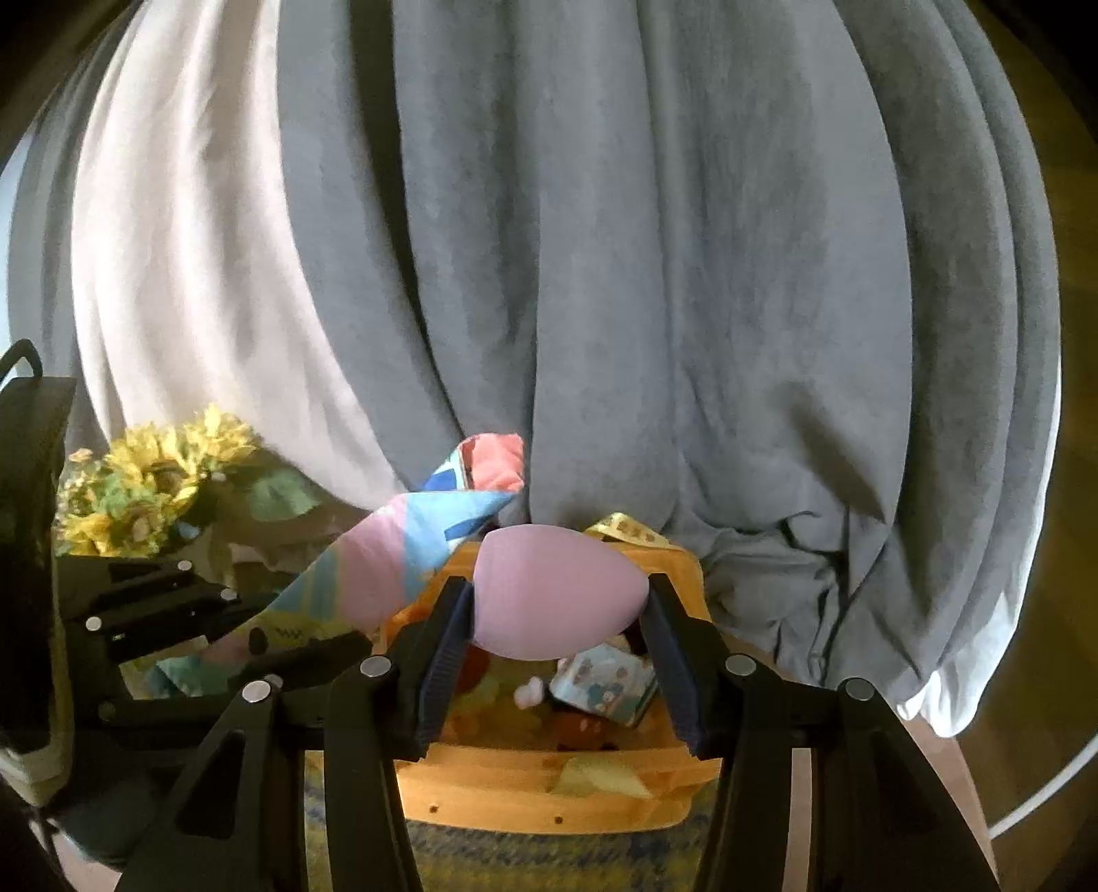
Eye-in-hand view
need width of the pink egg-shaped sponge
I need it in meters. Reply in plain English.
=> The pink egg-shaped sponge measures 0.043 m across.
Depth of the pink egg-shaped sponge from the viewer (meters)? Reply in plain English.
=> The pink egg-shaped sponge appears at a camera distance of 0.094 m.
